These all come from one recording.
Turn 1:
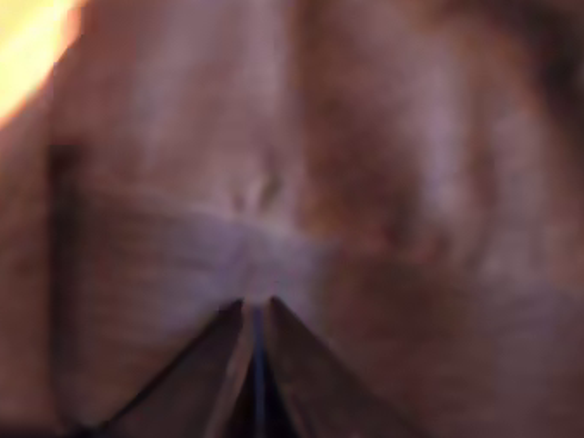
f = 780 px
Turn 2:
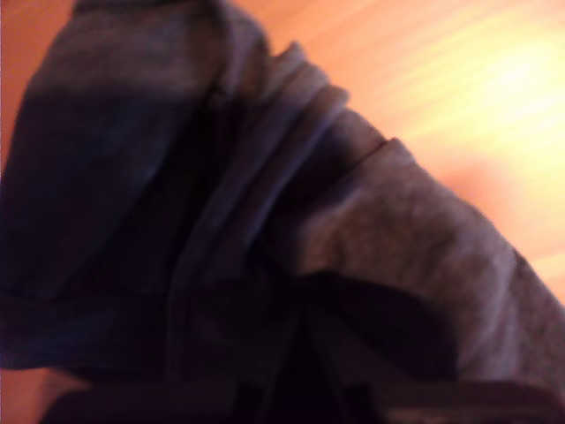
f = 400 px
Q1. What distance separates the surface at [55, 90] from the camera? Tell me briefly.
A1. Roughly 5 inches from the viewpoint.

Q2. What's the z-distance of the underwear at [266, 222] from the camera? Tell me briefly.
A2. I'd estimate 5 inches.

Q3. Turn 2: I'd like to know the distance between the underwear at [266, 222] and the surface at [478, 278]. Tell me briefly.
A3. 2 inches or so.

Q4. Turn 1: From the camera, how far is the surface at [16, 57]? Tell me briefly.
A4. Maybe 7 inches.

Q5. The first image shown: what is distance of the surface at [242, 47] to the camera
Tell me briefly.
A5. 7 inches or so.

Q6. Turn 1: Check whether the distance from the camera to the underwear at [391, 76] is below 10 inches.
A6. yes

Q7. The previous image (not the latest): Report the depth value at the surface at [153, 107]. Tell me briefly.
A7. Its depth is about 7 inches.

